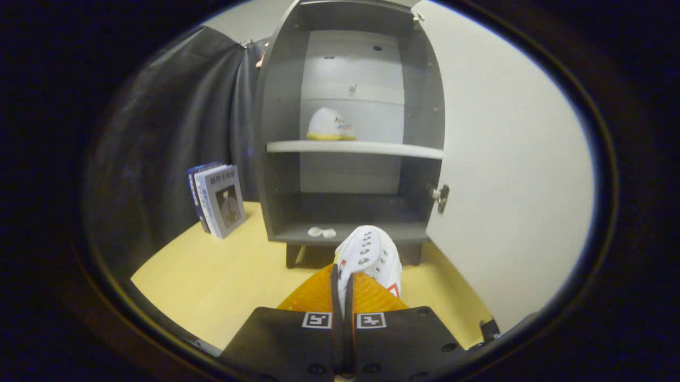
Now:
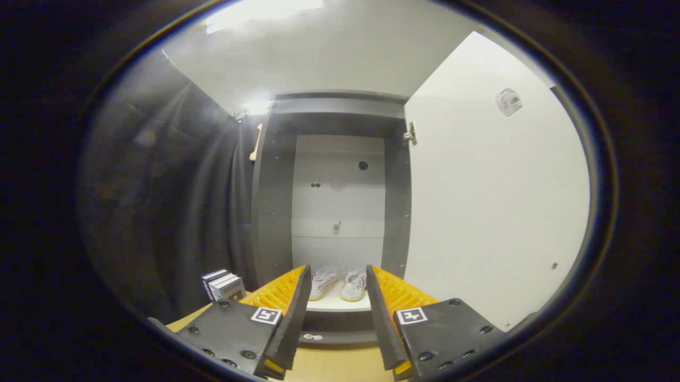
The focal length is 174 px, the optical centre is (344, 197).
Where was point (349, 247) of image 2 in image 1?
[368, 115]
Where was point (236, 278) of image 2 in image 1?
[228, 167]
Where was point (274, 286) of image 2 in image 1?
moved
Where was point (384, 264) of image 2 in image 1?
[409, 134]
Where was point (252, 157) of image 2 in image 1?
[258, 64]
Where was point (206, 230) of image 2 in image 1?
[204, 134]
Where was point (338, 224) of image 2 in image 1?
[355, 90]
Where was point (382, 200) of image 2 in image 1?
[402, 74]
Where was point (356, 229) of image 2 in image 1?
[376, 97]
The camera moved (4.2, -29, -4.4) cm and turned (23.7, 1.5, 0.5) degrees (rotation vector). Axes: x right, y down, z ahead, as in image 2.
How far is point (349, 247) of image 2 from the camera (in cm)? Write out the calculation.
Same point in image 1: (368, 115)
Lens distortion: too large to triangulate
Depth by eye ≈ 62.4 cm
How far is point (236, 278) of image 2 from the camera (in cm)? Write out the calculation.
Same point in image 1: (228, 167)
Lens distortion: too large to triangulate
Depth by eye ≈ 53.3 cm
